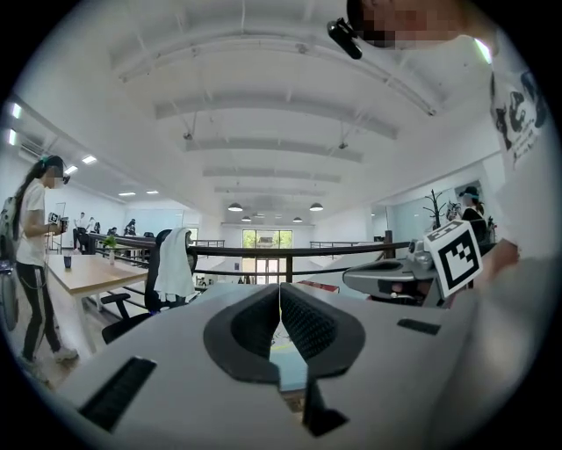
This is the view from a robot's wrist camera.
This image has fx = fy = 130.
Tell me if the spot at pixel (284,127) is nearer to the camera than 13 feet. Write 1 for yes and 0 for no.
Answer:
1
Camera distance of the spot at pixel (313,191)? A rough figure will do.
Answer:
20 feet.
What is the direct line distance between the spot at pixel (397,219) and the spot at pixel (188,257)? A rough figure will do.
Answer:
21 feet.
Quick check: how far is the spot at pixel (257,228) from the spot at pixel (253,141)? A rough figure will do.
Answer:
14 feet.
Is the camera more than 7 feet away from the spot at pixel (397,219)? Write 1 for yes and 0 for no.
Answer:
1
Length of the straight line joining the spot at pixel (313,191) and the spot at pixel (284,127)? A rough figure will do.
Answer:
12 feet.
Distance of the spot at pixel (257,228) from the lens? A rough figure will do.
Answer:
22 feet.
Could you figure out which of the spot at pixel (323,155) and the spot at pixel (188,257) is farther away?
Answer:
The spot at pixel (323,155).
